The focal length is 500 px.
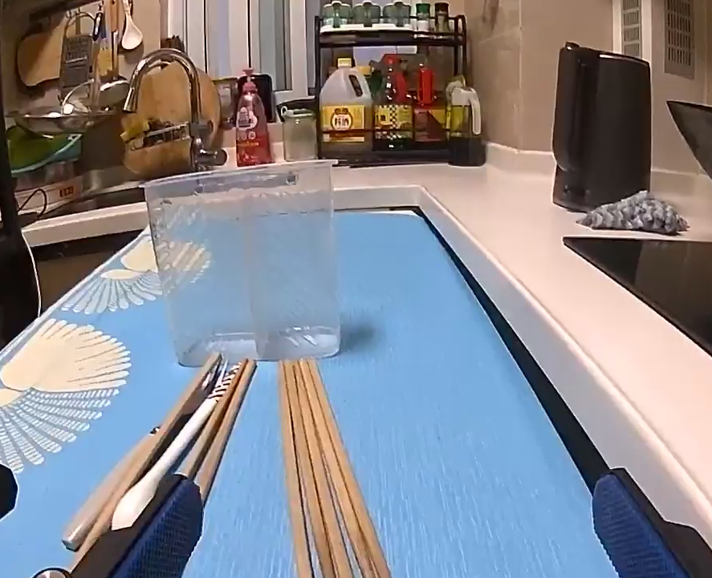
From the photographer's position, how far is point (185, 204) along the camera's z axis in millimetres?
355

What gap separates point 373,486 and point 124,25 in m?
1.518

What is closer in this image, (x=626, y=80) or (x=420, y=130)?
(x=626, y=80)

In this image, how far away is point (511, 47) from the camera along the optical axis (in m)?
0.936

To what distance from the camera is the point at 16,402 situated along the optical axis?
33.9cm

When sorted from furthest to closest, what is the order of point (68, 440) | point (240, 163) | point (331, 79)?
point (240, 163)
point (331, 79)
point (68, 440)

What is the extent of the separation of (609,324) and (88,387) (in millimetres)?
414

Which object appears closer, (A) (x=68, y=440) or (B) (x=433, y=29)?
(A) (x=68, y=440)

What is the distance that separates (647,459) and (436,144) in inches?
45.83

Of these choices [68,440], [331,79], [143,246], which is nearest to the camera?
[68,440]

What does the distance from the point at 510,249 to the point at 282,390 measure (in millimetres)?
271

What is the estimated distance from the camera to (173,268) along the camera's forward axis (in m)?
0.376

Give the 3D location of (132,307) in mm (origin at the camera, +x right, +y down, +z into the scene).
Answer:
(-258, 16, 529)

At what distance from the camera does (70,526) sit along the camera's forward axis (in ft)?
0.715

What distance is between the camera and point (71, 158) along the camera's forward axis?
123.9 cm

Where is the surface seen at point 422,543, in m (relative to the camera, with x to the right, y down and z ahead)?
(0.031, 0.124, 0.216)

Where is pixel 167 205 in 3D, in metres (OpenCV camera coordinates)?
(-0.144, -0.066, 0.356)

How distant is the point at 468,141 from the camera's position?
1143mm

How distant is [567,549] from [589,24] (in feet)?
3.392

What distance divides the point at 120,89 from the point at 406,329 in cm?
126.4

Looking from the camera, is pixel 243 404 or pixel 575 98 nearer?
pixel 243 404

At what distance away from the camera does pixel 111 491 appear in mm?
244

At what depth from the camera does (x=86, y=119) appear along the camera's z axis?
1.162m
